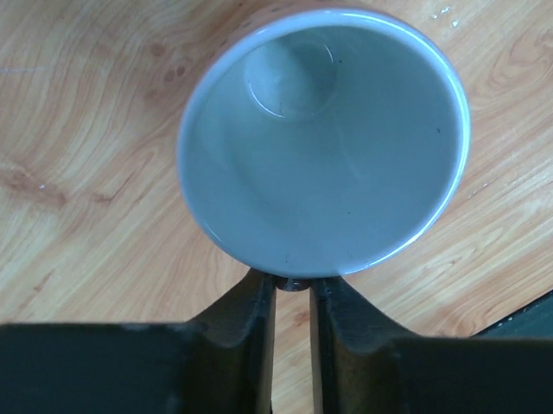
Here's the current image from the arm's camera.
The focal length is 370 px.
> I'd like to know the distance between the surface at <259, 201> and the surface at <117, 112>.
~8.9 centimetres
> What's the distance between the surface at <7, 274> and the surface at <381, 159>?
~20.9 centimetres
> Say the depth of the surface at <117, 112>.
~16.4 centimetres
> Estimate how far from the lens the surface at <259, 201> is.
~11.5 centimetres
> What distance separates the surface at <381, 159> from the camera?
~11.2 centimetres
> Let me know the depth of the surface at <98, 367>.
~3.3 centimetres
